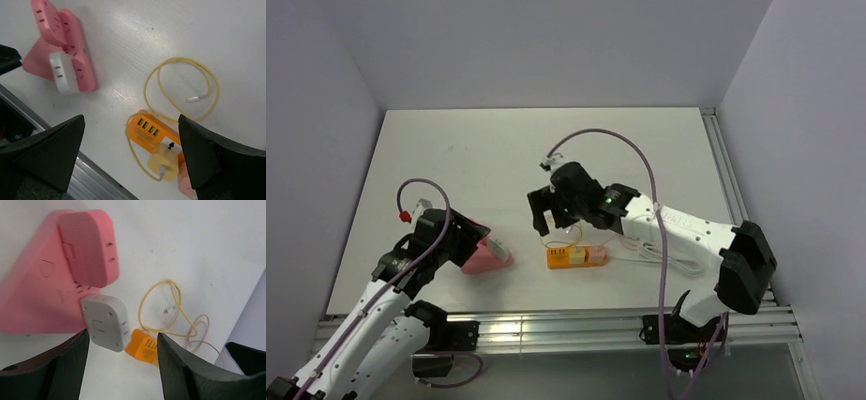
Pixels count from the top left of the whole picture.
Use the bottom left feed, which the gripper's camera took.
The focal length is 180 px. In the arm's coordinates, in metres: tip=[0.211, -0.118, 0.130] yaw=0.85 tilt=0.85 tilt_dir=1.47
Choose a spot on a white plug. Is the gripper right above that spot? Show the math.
White plug: at (103, 322)
Where the gripper would land: (74, 306)
Error right in the image ≈ 0.016 m
Error up in the image ≈ -0.012 m
Image right, in the arm's axes = (cos(yaw), sin(yaw)) = (cos(0.85), sin(0.85)) = (0.660, 0.751)
Image up, in the arm's axes = (-sin(yaw), cos(yaw)) = (-0.751, 0.660)
Move = error right · image right + error up · image up = 0.016 · (0.660, 0.751) + (-0.012) · (-0.751, 0.660) = (0.020, 0.004) m
New position = tip + move = (0.211, -0.118) + (0.020, 0.004) = (0.231, -0.114) m
Distance to move = √(0.020² + 0.004²) = 0.02040 m
Lined up (within 0.02 m)? 0.02040 ≥ 0.02, so no
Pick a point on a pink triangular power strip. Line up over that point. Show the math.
Pink triangular power strip: at (32, 293)
Where the gripper would land: (74, 306)
Error right in the image ≈ -0.040 m
Error up in the image ≈ 0.025 m
Image right, in the arm's axes = (cos(yaw), sin(yaw)) = (cos(0.85), sin(0.85)) = (0.660, 0.751)
Image up, in the arm's axes = (-sin(yaw), cos(yaw)) = (-0.751, 0.660)
Move = error right · image right + error up · image up = -0.040 · (0.660, 0.751) + 0.025 · (-0.751, 0.660) = (-0.045, -0.014) m
New position = tip + move = (0.211, -0.118) + (-0.045, -0.014) = (0.166, -0.132) m
Distance to move = √((-0.045)² + (-0.014)²) = 0.047 m
Lined up to begin with (within 0.02 m)? 0.047 ≥ 0.02, so no
